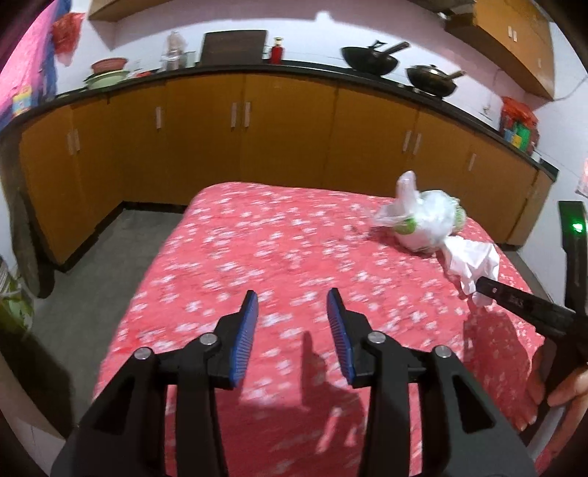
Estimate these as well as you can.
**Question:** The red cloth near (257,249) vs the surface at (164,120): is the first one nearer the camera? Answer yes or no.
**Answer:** Yes.

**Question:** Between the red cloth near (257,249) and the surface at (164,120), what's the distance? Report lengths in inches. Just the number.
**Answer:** 38.3

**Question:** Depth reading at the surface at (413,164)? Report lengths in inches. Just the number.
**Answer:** 36.4

